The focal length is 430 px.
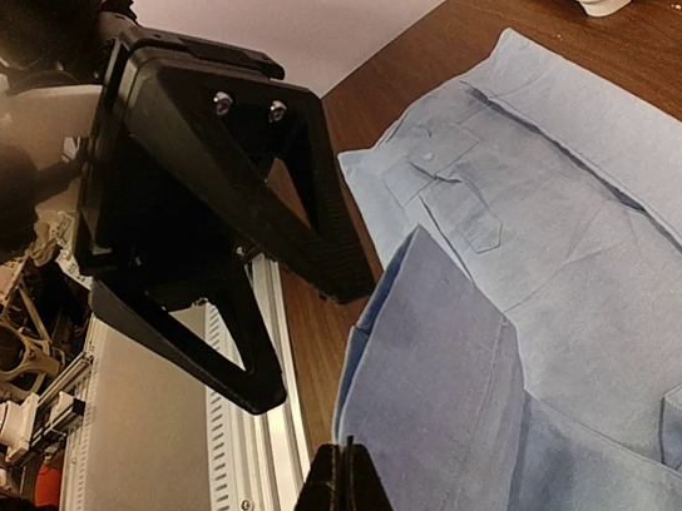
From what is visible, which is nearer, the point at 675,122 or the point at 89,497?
the point at 675,122

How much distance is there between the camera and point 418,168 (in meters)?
0.404

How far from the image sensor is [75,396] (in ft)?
2.316

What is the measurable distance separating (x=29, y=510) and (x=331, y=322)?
2.989 feet

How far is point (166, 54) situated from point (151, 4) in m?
0.608

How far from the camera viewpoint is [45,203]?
110 mm

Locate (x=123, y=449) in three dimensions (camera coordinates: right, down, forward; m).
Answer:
(-0.299, 0.272, 0.495)

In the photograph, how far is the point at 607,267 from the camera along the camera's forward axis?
9.38 inches

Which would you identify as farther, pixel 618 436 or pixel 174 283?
pixel 618 436

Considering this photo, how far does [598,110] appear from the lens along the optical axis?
11.73 inches

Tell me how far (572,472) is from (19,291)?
12.915ft

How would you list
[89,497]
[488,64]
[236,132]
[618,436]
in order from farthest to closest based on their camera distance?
[89,497], [488,64], [618,436], [236,132]

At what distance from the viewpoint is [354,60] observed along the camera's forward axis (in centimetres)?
65.6

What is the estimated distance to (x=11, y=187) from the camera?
3.50 inches

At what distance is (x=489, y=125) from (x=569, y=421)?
27.6 centimetres

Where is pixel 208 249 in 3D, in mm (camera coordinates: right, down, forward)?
(-53, -2, 167)

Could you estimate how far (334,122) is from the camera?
58.5 cm

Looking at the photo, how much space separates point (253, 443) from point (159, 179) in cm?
30.3

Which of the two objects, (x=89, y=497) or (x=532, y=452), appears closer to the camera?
(x=532, y=452)

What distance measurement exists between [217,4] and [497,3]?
41.8 centimetres

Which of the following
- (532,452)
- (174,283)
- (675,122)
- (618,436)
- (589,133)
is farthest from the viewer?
(589,133)

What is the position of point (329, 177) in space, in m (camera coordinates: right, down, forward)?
(-0.003, -0.022, 0.120)

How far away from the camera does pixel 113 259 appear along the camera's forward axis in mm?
138
